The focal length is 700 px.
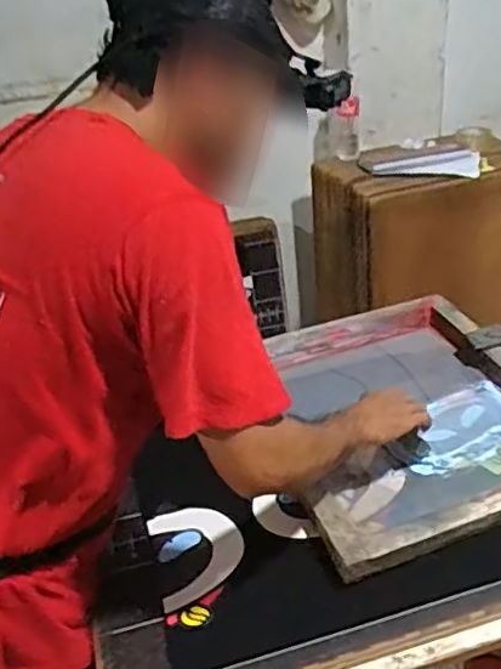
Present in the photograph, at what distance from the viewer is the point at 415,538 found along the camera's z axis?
35.52 inches

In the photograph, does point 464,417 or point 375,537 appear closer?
point 375,537

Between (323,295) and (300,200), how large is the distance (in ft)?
1.046

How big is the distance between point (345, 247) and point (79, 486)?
1580 mm

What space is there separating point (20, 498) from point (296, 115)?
1716mm

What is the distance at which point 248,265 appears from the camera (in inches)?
92.57

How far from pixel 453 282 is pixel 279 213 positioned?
0.694m

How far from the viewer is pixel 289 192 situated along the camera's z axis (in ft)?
7.988

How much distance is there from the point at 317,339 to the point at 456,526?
1.844 ft

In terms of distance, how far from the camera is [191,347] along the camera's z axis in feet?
2.232

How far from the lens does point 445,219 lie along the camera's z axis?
1.980m

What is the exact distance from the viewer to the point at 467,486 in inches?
40.66

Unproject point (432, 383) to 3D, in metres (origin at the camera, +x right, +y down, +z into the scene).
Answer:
(0.346, 0.091, 1.302)

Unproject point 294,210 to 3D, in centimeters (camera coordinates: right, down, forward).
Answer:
(15.5, -40.9, 246.3)

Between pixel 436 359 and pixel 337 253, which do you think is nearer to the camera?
pixel 436 359

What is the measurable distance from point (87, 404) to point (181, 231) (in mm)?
199

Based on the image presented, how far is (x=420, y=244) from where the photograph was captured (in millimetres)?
1988

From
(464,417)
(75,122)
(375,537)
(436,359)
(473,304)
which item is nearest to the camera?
(75,122)

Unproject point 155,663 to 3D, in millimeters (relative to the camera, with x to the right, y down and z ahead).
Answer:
(-120, 411, 841)

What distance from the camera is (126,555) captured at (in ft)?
3.263

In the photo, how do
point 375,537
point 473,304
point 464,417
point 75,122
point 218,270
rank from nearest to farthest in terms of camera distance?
point 218,270
point 75,122
point 375,537
point 464,417
point 473,304

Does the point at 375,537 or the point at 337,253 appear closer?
the point at 375,537

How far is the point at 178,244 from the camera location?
663mm
